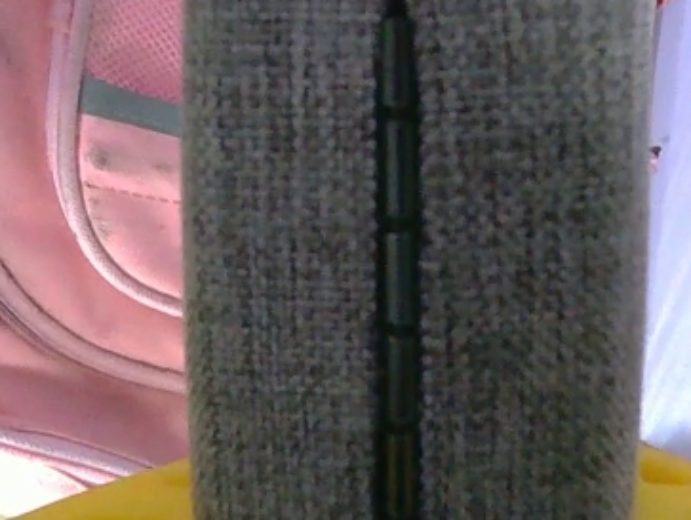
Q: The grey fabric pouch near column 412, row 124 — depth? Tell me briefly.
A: 6cm or so.
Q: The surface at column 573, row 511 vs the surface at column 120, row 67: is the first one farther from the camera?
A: no
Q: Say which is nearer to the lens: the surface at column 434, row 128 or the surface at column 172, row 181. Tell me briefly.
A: Closer: the surface at column 434, row 128
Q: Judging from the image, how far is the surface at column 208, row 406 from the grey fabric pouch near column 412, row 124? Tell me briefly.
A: Roughly 3cm in a straight line.
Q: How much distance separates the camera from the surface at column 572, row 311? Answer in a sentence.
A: It's roughly 6cm from the lens.
